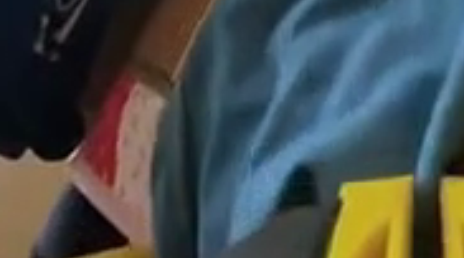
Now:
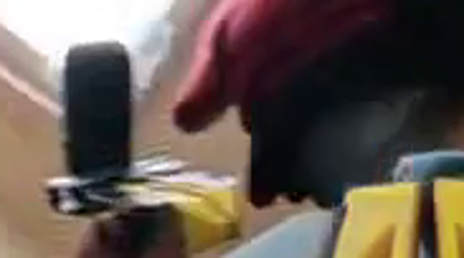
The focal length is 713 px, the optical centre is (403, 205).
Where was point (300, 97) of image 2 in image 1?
out of view
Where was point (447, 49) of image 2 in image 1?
out of view
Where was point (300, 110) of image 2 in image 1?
out of view
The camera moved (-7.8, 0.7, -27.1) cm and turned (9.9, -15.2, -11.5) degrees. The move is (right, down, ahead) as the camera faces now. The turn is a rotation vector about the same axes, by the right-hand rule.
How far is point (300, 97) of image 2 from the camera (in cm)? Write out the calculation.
In image 1: out of view, so can't triangulate
Depth by eye ≈ 86.9 cm
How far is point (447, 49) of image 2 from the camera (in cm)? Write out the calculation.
In image 1: out of view, so can't triangulate
Depth by eye ≈ 85.6 cm
